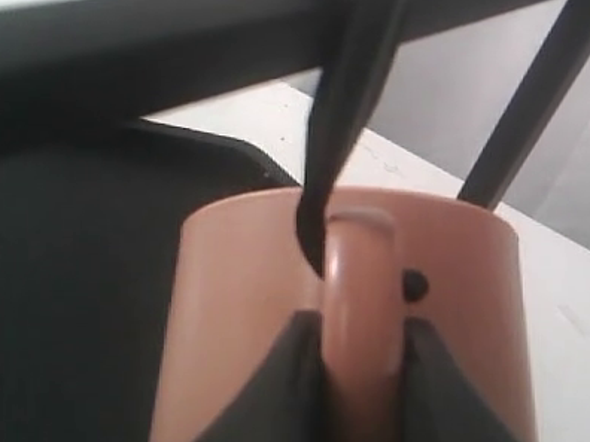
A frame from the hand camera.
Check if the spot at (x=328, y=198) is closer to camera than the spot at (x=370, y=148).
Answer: Yes
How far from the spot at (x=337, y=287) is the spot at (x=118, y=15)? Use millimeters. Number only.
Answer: 46
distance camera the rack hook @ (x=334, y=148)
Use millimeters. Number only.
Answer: 103
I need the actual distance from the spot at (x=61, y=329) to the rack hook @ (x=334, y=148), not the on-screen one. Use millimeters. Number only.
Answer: 151
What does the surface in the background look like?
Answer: It is a plain, white surface with a few small marks.
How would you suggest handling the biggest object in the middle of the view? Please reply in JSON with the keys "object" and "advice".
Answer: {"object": "mug", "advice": "Hold it gently but firmly by the handle, and ease it clear of the black hook before moving it away."}
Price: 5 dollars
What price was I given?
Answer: 5 dollars
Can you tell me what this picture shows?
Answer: A close-up of a pinkish-orange mug with its handle towards the camera, at a black rack whose hook passes behind the handle.
